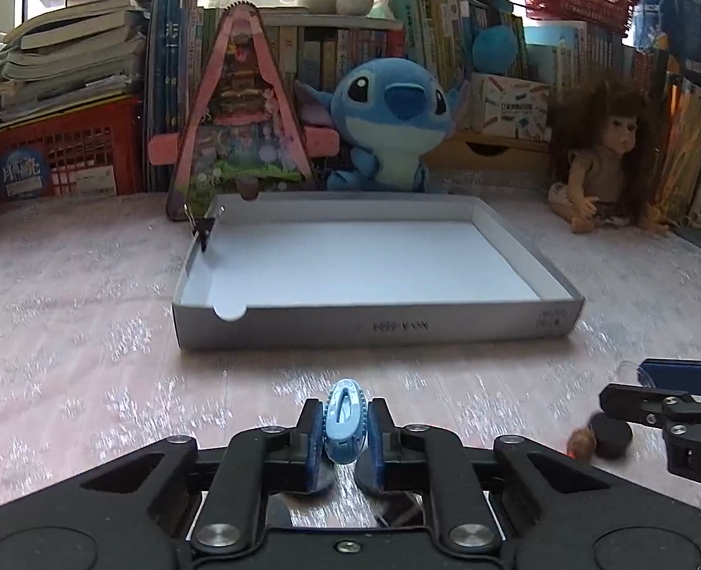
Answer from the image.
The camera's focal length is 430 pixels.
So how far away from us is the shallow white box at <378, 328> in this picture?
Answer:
282 mm or so.
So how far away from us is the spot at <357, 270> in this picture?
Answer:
380 mm or so.
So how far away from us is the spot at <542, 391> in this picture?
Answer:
262 mm or so.
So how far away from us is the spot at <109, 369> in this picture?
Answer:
247 mm or so.
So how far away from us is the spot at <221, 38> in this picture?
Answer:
381 mm or so.
